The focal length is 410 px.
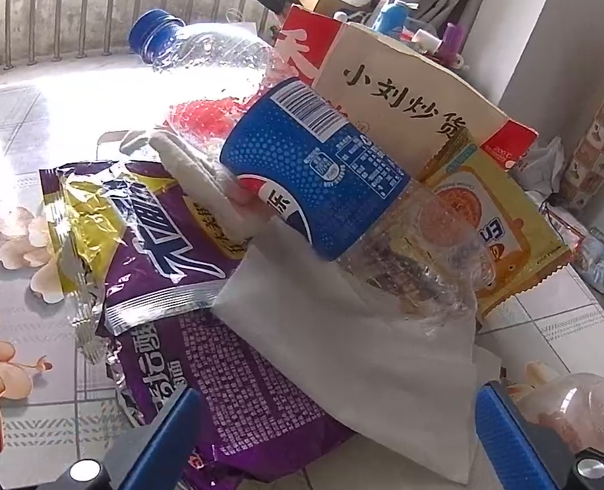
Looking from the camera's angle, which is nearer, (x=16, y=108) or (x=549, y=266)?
(x=549, y=266)

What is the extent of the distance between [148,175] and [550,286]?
0.318 meters

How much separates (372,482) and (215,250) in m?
0.130

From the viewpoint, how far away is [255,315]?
0.548 feet

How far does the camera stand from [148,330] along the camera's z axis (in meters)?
0.139

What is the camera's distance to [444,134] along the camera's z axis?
0.254 meters

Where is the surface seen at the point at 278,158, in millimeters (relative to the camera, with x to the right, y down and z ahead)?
(-11, -41, 189)

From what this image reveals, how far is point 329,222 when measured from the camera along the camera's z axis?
7.55 inches

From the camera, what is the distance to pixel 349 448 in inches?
6.70

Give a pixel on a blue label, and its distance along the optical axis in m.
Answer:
(325, 174), 0.185 m

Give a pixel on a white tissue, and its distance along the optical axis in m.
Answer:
(384, 352), 0.207 m

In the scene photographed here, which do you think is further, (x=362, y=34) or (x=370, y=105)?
(x=370, y=105)

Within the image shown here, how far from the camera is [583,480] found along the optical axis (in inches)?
2.08

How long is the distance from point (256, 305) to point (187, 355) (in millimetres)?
38

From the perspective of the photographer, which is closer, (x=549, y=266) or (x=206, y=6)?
(x=549, y=266)

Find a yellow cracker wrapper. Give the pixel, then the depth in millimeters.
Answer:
[496, 213], 246 millimeters

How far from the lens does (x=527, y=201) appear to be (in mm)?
233

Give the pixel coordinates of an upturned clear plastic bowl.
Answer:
(594, 404)

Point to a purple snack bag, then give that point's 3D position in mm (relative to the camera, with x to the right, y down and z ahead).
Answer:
(239, 392), at (-26, 58, 152)

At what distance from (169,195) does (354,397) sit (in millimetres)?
134

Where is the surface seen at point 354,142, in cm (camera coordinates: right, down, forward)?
(2.5, -5.0, 19.1)

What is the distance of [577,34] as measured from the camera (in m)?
1.159
